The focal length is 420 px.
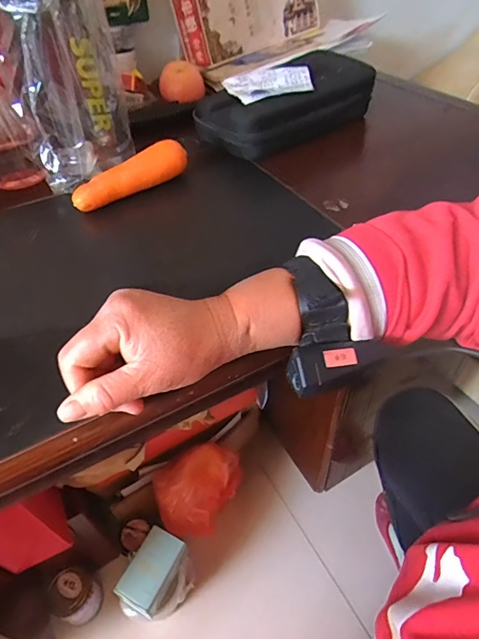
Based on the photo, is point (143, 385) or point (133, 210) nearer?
point (143, 385)

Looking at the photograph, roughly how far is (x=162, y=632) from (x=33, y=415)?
32.13 inches

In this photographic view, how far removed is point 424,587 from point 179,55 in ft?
2.626

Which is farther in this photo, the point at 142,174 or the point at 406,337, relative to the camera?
the point at 142,174

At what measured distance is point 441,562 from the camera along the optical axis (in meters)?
0.290

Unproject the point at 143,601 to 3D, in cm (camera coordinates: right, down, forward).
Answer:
(-16.6, 48.9, 72.8)

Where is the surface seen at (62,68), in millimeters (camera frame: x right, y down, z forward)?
(-193, -275, 459)

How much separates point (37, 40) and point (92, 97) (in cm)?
7.3

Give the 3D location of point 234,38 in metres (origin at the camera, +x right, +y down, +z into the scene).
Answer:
(-0.008, -0.494, 0.738)

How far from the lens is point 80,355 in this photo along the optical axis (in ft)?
0.874

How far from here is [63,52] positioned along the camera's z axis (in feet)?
1.475

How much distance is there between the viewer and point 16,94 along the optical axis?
0.480 meters

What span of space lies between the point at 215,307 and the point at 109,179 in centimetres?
28.5

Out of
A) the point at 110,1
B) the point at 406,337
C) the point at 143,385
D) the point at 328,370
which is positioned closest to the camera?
the point at 143,385

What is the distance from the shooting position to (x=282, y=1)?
0.770 metres

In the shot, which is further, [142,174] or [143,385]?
[142,174]

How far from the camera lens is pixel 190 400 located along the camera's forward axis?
33.0cm

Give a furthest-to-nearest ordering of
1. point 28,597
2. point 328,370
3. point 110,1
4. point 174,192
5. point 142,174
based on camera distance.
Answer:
point 28,597
point 110,1
point 174,192
point 142,174
point 328,370

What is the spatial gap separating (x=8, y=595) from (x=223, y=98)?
3.042ft

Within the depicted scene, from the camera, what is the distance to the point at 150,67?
2.625 feet

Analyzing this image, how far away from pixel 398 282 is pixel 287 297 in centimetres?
8.4

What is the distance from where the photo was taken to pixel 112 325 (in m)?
0.266

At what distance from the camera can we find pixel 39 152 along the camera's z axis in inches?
20.01
